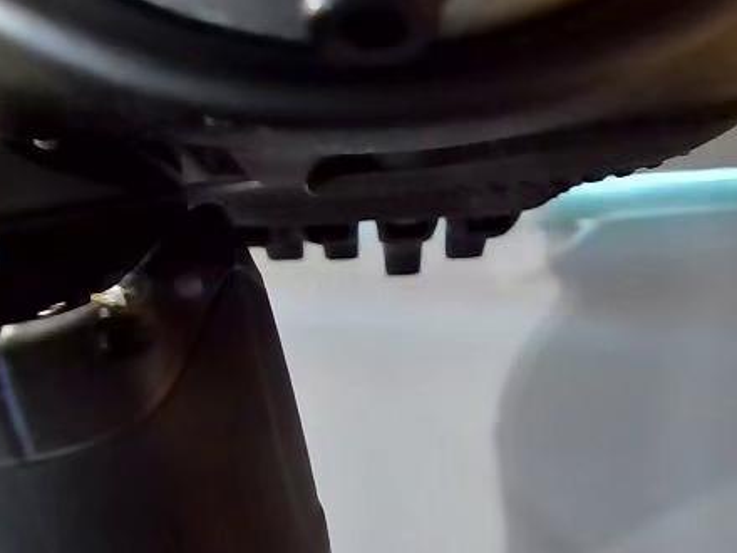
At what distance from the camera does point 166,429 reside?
5.8 centimetres

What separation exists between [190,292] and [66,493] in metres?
0.027

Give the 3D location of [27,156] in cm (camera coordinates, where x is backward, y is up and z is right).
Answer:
(-6.1, 1.5, -4.3)

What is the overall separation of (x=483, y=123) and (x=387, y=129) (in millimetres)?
11

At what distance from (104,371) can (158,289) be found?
12 millimetres

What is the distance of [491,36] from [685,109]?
2.5 cm

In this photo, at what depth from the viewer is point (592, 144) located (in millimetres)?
66

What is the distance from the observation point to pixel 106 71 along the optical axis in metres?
0.051

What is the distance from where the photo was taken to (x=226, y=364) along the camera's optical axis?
2.60 inches

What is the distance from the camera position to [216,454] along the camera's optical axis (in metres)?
0.064

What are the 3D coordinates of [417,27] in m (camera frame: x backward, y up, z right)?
(-0.055, 0.026, 0.005)

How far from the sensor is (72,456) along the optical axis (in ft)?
0.175

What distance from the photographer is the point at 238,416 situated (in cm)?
6.8

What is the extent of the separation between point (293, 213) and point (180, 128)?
26mm

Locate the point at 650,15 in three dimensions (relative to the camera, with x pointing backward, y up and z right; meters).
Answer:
(-0.057, 0.027, 0.029)

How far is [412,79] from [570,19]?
0.017 metres

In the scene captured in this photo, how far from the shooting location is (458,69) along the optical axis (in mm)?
59

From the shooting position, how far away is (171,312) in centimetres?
6.0
